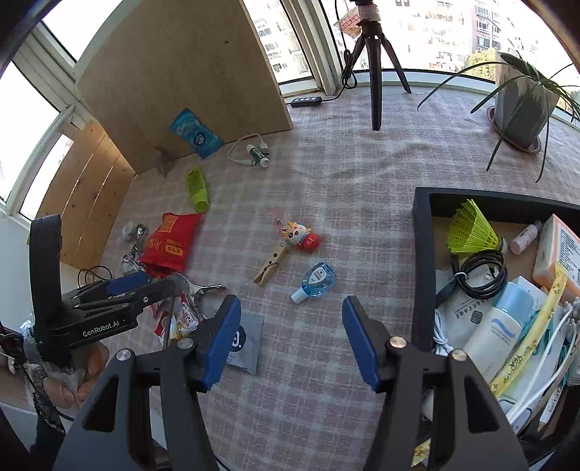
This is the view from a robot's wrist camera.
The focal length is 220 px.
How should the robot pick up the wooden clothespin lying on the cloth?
Grip across its narrow sides.
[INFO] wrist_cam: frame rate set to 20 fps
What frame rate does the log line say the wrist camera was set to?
The wrist camera was set to 20 fps.
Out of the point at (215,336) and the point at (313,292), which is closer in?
The point at (215,336)
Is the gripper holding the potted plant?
No, the potted plant is standing by the window, away from the gripper.
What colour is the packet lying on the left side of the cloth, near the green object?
The packet is red.
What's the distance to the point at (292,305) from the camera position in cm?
25.2 centimetres
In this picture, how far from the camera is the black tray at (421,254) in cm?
18.7 centimetres
